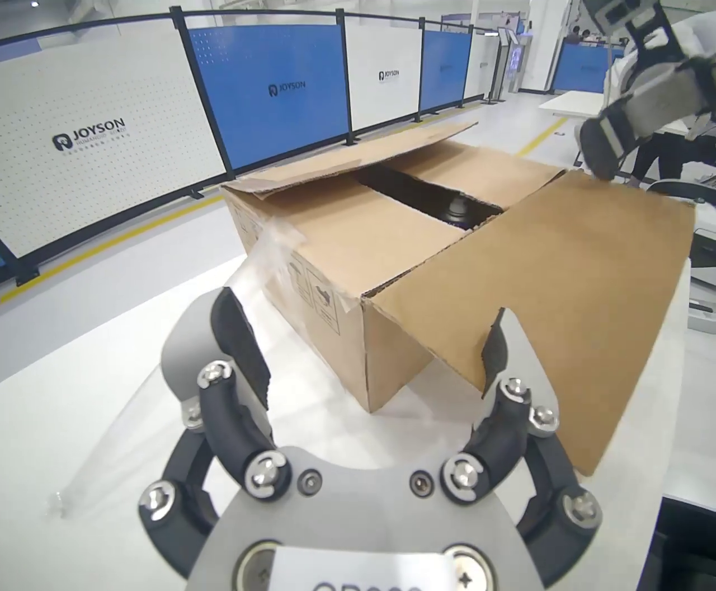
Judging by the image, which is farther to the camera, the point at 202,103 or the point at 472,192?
the point at 202,103

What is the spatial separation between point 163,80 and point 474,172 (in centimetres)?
234.3

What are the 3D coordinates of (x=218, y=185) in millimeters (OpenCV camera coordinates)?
(-1321, -1003, 2352)

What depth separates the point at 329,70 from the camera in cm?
250.9

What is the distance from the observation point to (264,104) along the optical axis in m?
2.196

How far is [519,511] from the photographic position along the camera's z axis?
198 millimetres

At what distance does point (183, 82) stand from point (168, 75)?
9.9cm

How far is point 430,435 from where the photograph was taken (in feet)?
0.805

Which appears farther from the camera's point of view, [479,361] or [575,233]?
[575,233]

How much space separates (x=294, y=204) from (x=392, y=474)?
9.19 inches

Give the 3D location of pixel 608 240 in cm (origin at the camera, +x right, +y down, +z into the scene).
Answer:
(18.9, -4.3, 19.8)

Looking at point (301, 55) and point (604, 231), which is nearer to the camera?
point (604, 231)

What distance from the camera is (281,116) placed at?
7.715 feet

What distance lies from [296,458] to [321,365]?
24.4 centimetres

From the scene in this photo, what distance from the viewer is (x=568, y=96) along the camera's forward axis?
1.462 metres

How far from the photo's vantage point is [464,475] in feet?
0.200

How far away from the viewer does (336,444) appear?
9.61 inches

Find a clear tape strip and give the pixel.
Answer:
(133, 425)
